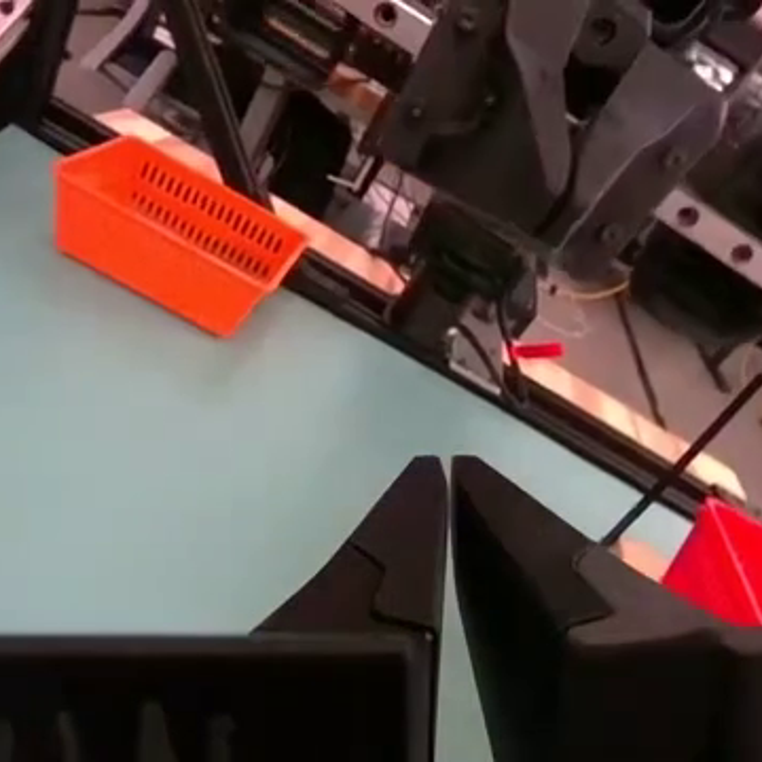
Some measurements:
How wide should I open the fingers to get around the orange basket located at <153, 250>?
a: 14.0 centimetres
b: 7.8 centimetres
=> a: 14.0 centimetres
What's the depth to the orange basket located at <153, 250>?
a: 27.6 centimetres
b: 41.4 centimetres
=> b: 41.4 centimetres
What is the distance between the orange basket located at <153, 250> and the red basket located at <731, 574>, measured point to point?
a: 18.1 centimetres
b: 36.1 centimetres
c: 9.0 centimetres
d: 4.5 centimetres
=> b: 36.1 centimetres
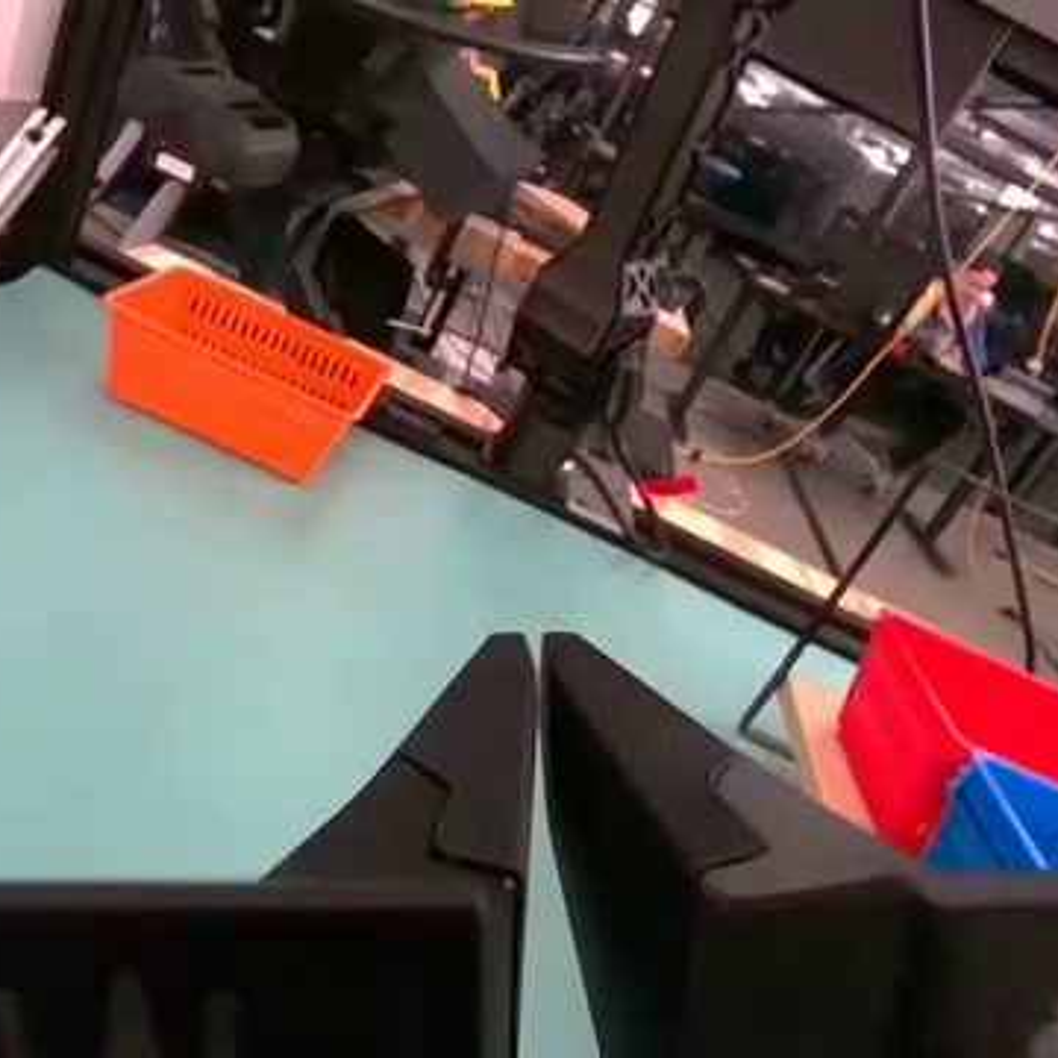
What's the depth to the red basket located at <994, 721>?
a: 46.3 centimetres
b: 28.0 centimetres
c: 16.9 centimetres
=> a: 46.3 centimetres
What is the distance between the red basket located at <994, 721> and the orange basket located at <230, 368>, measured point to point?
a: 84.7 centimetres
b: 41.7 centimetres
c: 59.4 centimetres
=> b: 41.7 centimetres
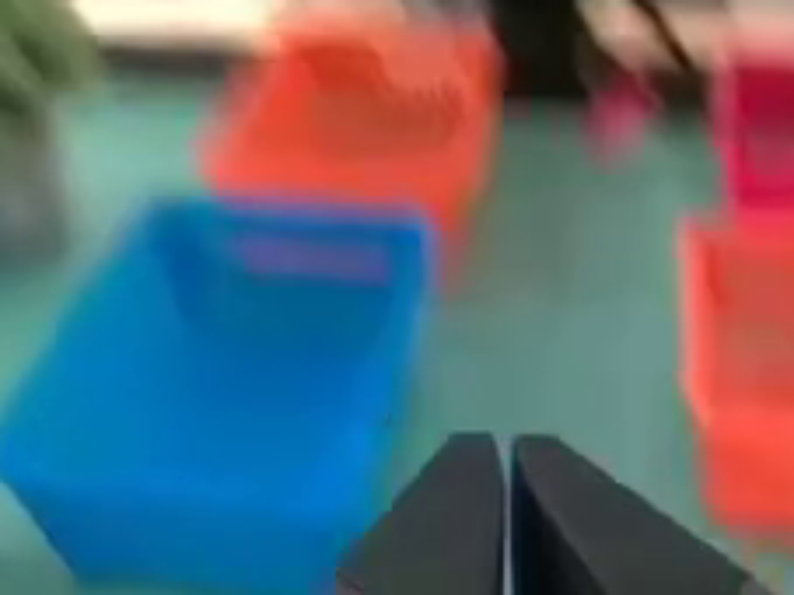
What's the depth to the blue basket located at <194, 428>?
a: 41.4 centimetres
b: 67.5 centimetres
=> a: 41.4 centimetres
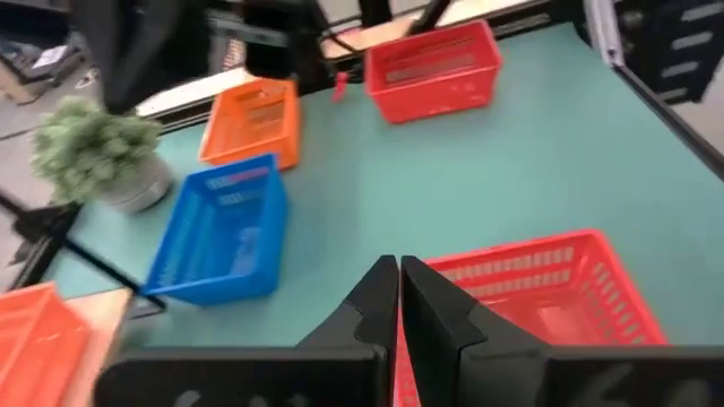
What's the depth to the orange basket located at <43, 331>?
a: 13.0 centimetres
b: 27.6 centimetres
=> b: 27.6 centimetres
